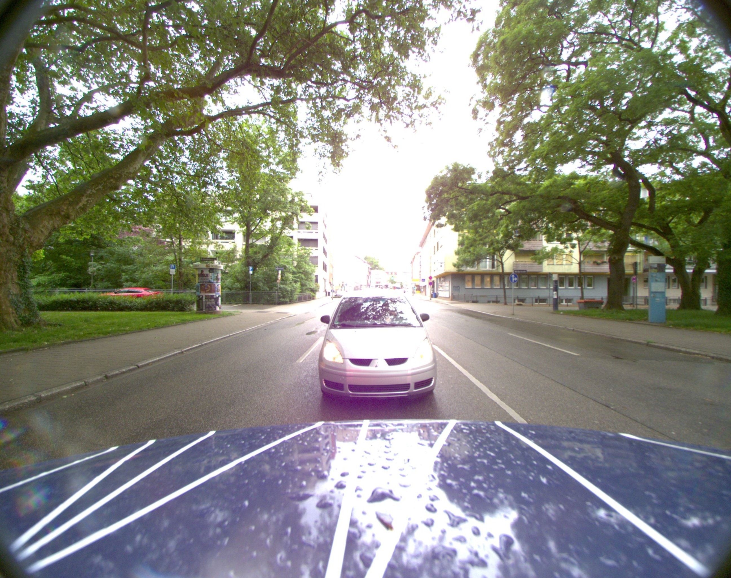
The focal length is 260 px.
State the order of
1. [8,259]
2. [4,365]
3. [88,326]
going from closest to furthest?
1. [4,365]
2. [8,259]
3. [88,326]

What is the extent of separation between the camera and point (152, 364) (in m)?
5.88

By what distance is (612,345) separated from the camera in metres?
8.16

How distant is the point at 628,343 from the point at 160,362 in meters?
13.2

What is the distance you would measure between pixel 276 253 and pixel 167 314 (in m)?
15.8

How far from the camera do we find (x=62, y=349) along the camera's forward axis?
653cm

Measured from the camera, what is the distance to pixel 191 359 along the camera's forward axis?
21.6ft

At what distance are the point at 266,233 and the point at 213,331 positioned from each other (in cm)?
2236

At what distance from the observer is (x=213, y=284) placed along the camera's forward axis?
14104mm

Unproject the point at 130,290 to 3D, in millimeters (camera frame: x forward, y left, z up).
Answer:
(21031, 19377, 92)

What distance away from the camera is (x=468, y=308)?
71.3 ft

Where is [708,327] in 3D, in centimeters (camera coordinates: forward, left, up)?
(901, -1198, -125)

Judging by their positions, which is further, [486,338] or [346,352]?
[486,338]

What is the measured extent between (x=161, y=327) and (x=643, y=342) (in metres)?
16.6

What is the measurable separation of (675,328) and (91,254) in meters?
41.1

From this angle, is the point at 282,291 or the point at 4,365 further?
the point at 282,291

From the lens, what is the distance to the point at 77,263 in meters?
24.3

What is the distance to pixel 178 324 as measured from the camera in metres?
10.9

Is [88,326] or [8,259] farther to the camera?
[88,326]

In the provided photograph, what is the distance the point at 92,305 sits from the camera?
15.8 metres

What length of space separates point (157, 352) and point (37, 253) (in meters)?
5.13

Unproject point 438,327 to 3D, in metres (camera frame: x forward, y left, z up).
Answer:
(10.94, -3.05, -1.53)

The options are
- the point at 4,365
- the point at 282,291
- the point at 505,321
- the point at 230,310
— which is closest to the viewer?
the point at 4,365
